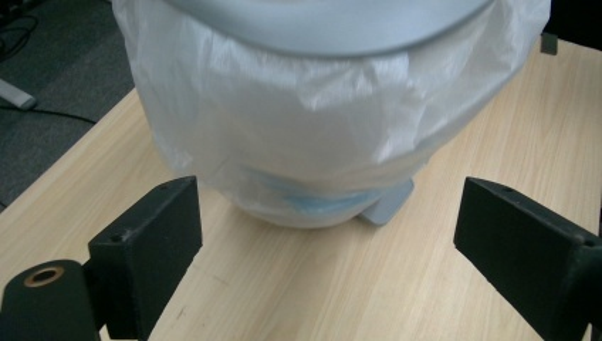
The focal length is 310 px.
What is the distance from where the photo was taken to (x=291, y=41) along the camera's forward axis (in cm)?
11.9

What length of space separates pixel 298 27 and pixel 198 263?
27.2cm

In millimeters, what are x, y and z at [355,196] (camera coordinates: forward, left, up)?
(248, -44, -21)

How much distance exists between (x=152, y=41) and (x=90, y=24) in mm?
2017

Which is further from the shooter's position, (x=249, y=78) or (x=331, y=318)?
(x=331, y=318)

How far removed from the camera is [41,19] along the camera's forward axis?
172.7 centimetres

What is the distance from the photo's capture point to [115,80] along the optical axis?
1.47m

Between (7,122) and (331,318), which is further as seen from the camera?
(7,122)

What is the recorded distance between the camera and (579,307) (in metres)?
0.07

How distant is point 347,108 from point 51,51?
204.5cm

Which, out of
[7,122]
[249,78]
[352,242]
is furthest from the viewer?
[7,122]

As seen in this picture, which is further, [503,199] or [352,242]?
[352,242]

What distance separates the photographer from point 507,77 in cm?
14.7

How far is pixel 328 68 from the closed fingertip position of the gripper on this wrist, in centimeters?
4.7

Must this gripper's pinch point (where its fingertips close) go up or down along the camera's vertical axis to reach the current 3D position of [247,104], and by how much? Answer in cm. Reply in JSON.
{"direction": "up", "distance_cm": 3.6}

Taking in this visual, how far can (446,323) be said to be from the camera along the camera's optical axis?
28.5 cm

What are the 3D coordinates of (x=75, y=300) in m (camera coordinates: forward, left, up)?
(0.053, 0.039, -0.023)

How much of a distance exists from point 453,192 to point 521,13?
23.9 centimetres

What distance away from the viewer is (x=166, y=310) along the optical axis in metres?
0.30

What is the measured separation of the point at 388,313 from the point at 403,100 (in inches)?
9.18

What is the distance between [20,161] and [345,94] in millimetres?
1635

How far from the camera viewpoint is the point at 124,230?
0.216 feet

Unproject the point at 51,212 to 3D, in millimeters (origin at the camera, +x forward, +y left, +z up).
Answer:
(356, 290, -49)

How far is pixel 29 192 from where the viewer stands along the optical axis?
1.215 feet

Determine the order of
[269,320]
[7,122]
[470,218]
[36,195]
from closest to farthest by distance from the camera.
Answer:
[470,218], [269,320], [36,195], [7,122]

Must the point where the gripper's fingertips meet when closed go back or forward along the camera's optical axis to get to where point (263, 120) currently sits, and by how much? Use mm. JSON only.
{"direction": "forward", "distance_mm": 19}

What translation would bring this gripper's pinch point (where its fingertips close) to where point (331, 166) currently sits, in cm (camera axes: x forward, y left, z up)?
(3.3, -0.5, 0.9)
